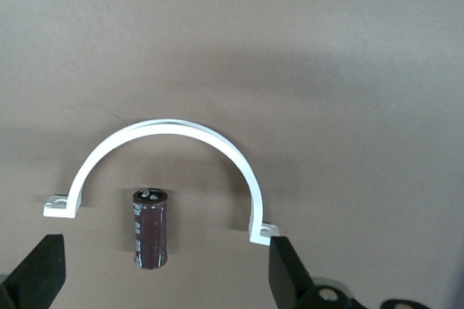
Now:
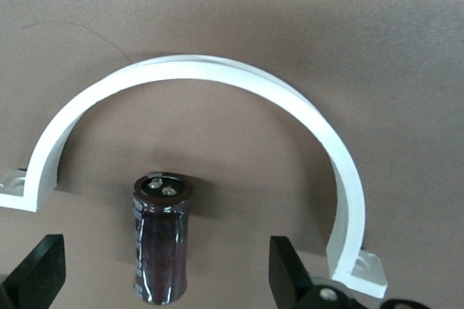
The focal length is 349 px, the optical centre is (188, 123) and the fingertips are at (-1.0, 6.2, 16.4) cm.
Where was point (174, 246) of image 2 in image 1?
[159, 229]
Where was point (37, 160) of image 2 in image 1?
[75, 186]
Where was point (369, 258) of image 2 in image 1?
[272, 228]
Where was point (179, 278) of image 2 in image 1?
[163, 250]
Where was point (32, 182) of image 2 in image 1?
[72, 200]
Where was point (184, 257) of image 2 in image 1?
[165, 237]
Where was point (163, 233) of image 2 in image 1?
[152, 222]
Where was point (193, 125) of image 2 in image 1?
[165, 158]
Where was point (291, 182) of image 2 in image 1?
[223, 188]
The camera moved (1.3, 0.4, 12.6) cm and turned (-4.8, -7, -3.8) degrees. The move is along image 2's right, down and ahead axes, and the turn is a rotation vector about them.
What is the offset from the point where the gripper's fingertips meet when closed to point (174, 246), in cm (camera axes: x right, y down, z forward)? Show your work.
Match in image 1: (159, 229)
Lens distortion: small
Corrected for the turn = (159, 229) rotated by (4.8, 7, 3.8) degrees = (196, 197)
Shift in y = 197 - 246 = -49 px
Pixels from centre = 197 - 123 = 74 px
Depth = (focal length * move down - pixels from centre * move ahead) / shift = (349 * 0.4 - 74 * 12.6) / (-49) = (139.6 - 932.4) / (-49) = -792.8 / (-49) = 16.2 cm
Right of the camera = (x - centre x) * depth / focal length = (174 - 188) * 16.2 / 349 = -0.6 cm
Down from the camera = (y - centre y) * depth / focal length = (246 - 123) * 16.2 / 349 = 5.7 cm
Offset = (right, down, depth) - fingertips = (-0.6, 5.7, 16.2) - (-1.0, 6.2, 16.4) = (0.4, -0.5, -0.2) cm
Is that point where the fingertips would close? yes
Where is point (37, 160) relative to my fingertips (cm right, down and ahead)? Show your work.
Match in image 1: (75, 186)
Lens distortion: small
Corrected for the turn = (75, 186) rotated by (4.8, 7, 3.8) degrees = (119, 149)
Shift in x = 119 - 37 = 82 px
Pixels from centre = 119 - 188 = -69 px
Depth = (focal length * move right - pixels from centre * move ahead) / shift = (349 * 1.3 - (-69) * 12.6) / 82 = (453.7 - (-869.4)) / 82 = 1323.1 / 82 = 16.1 cm
Right of the camera = (x - centre x) * depth / focal length = (37 - 188) * 16.1 / 349 = -7.0 cm
Down from the camera = (y - centre y) * depth / focal length = (160 - 123) * 16.1 / 349 = 1.7 cm
Offset = (right, down, depth) - fingertips = (-7.0, 1.7, 16.1) - (-1.0, 6.2, 16.4) = (-6.0, -4.5, -0.3) cm
Is that point where the fingertips would close? no
